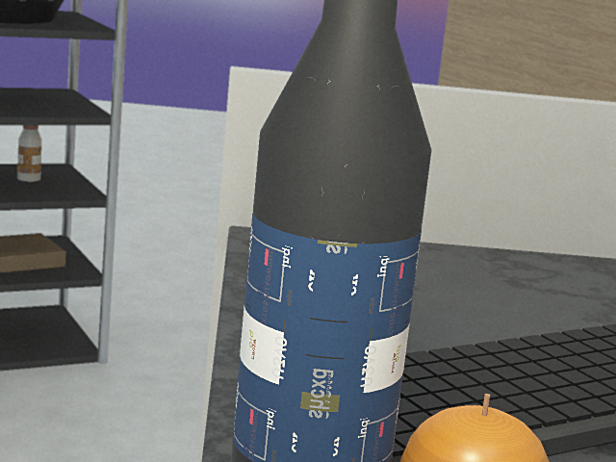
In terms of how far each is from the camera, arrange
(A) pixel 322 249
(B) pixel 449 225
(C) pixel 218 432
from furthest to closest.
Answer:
(B) pixel 449 225 > (C) pixel 218 432 > (A) pixel 322 249

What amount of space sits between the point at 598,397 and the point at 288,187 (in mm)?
306

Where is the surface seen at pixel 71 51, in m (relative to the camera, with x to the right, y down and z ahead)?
(-0.482, -0.366, 2.444)

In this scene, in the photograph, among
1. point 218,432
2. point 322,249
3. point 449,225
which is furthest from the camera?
point 449,225

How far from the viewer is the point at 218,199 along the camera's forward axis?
3639mm

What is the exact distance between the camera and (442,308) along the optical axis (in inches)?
35.19

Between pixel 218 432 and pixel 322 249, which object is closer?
pixel 322 249

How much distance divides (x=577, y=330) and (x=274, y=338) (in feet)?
1.20

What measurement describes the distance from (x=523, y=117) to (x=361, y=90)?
56.5 centimetres

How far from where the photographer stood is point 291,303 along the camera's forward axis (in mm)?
513

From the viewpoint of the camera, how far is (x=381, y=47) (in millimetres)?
500

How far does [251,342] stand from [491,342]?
0.29m

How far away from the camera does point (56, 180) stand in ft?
7.77

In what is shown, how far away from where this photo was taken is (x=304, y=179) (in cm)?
49.7

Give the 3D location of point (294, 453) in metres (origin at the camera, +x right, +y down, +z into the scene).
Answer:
(-0.006, 0.098, 0.529)

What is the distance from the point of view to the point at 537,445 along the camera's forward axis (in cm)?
55.0

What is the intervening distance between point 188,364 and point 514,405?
1.74 m

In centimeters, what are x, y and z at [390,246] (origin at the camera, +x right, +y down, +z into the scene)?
(3.5, 0.7, 50.9)

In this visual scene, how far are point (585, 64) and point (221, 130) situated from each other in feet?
4.89

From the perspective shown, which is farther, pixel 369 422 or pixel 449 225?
pixel 449 225

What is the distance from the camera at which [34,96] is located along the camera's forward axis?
234.8cm

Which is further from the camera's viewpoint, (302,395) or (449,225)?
(449,225)

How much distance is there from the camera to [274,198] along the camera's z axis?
0.51 meters
